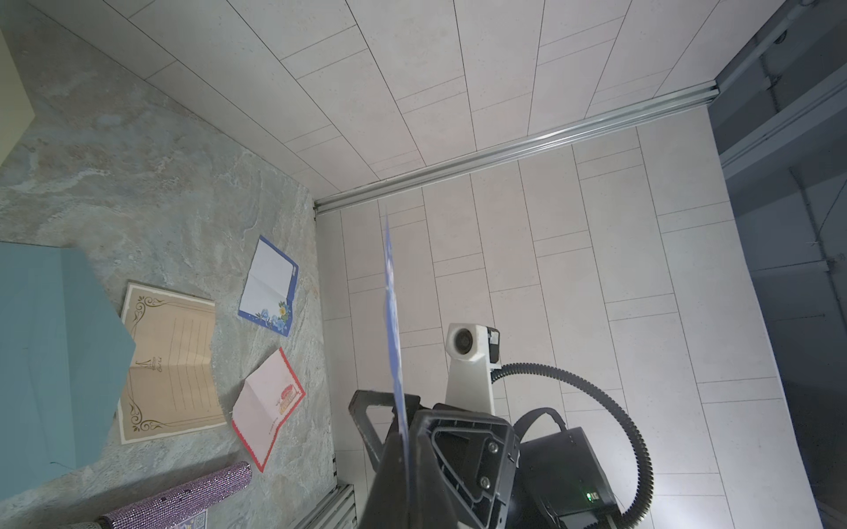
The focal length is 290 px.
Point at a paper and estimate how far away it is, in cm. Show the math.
Pixel: (169, 399)
Endpoints: (159, 289), (173, 434)
Apparent span = sqrt((173 - 159)^2 + (434 - 289)^2) = 146 px
Actual span: about 17.9 cm
Depth = focal length * actual span / apparent span = 290 * 17.9 / 146 = 35.6 cm
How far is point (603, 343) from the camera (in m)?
0.630
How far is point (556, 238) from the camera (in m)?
0.673
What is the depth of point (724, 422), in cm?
56.1
